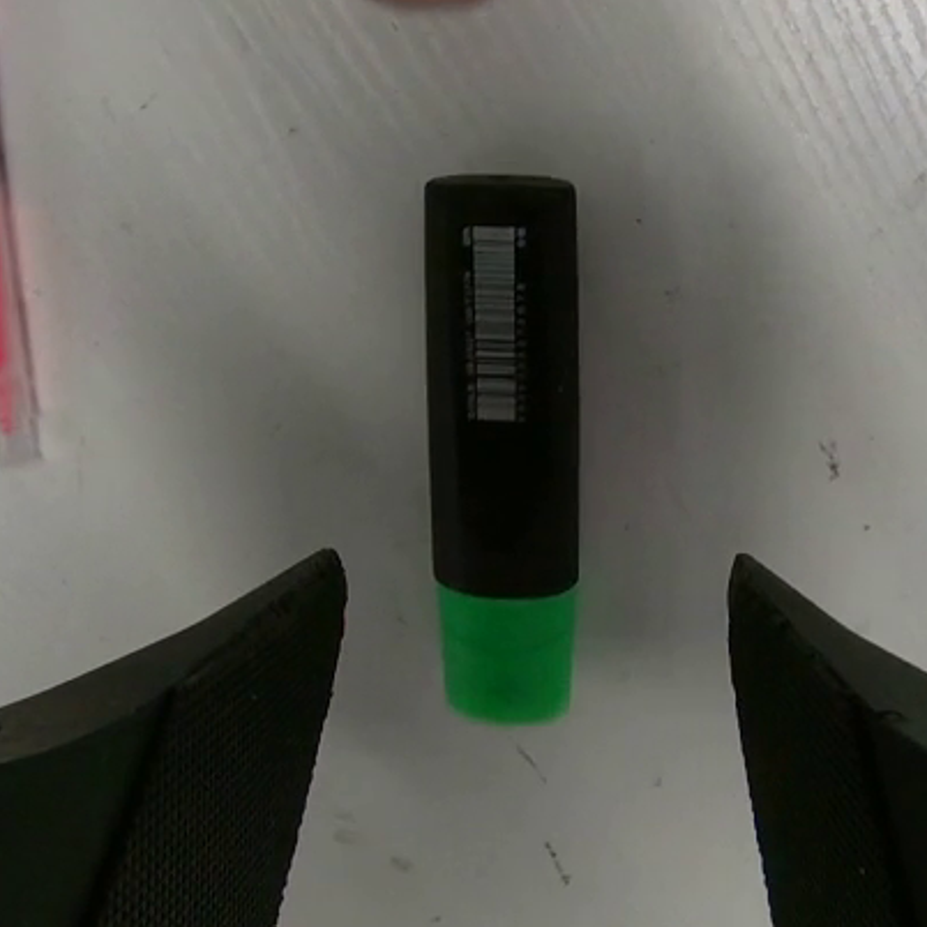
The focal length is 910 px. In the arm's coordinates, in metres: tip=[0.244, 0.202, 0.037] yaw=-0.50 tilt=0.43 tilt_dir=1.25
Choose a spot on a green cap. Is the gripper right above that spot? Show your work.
Green cap: pixel (506, 644)
Spot straight below the gripper: (540, 536)
Error right in the image ~ -0.007 m
Error up in the image ~ -0.024 m
Image right, in the arm's axes = (cos(yaw), sin(yaw)) = (cos(-0.50), sin(-0.50)) = (0.878, -0.479)
Image up, in the arm's axes = (-sin(yaw), cos(yaw)) = (0.479, 0.878)
Move = error right * image right + error up * image up = -0.007 * (0.878, -0.479) + (-0.024) * (0.479, 0.878) = (-0.018, -0.018) m
Goal = tip + move = (0.244, 0.202) + (-0.018, -0.018) = (0.226, 0.184) m
Distance to move = sqrt((-0.018)**2 + (-0.018)**2) = 0.025 m
Lined up (within 0.02 m)? 0.025 >= 0.02, so no
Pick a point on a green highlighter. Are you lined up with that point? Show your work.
Green highlighter: pixel (501, 234)
Spot straight below the gripper: (540, 536)
Error right in the image ~ -0.006 m
Error up in the image ~ 0.053 m
Image right, in the arm's axes = (cos(yaw), sin(yaw)) = (cos(-0.50), sin(-0.50)) = (0.878, -0.479)
Image up, in the arm's axes = (-sin(yaw), cos(yaw)) = (0.479, 0.878)
Move = error right * image right + error up * image up = -0.006 * (0.878, -0.479) + 0.053 * (0.479, 0.878) = (0.020, 0.049) m
Goal = tip + move = (0.244, 0.202) + (0.020, 0.049) = (0.264, 0.251) m
Distance to move = sqrt(0.020**2 + 0.049**2) = 0.053 m
Lined up (within 0.02 m)? 0.053 >= 0.02, so no
